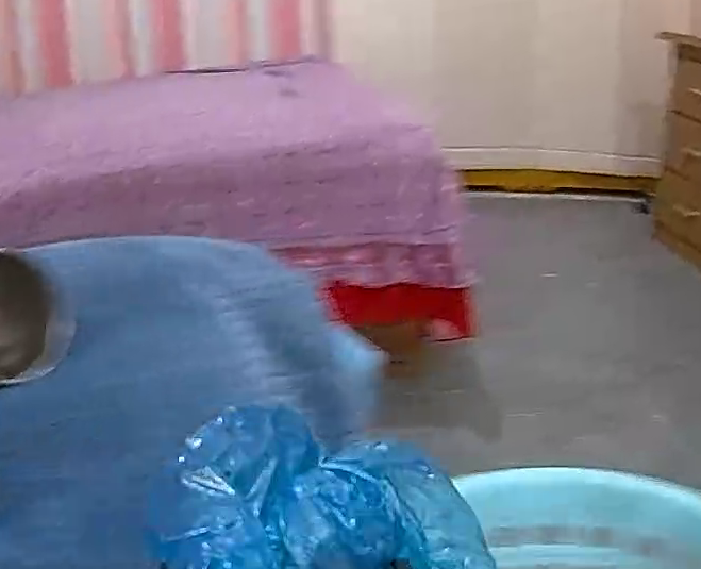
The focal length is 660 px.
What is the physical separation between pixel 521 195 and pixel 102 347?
241.3 centimetres

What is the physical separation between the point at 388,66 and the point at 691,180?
1.15 meters

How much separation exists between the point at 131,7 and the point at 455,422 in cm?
244.7

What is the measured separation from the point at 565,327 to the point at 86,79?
2368mm

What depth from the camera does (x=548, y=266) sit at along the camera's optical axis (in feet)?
6.24

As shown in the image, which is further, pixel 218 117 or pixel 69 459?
pixel 218 117

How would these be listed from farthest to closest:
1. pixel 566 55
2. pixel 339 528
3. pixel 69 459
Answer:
pixel 566 55
pixel 69 459
pixel 339 528

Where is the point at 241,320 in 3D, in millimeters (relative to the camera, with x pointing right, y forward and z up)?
(-72, 432, -24)

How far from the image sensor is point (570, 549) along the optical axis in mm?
278

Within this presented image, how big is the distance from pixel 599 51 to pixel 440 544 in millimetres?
2746

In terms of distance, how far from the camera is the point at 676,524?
0.844 feet

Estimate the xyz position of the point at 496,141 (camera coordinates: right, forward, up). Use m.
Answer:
(0.585, 2.557, 0.583)

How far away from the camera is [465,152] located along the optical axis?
8.385ft

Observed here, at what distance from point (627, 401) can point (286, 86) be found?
45.73 inches

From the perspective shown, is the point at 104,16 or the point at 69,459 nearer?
the point at 69,459

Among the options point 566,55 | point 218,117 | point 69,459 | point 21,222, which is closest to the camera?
point 69,459

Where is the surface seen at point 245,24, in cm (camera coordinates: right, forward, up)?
(-44.6, 281.5, 120.2)

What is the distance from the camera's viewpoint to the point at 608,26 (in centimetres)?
241.7

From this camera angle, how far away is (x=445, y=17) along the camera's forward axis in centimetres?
233.6

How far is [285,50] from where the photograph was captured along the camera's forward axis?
2.89 m

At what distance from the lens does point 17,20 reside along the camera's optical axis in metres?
2.60

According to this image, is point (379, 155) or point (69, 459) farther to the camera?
point (379, 155)

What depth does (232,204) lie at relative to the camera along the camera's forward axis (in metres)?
1.06
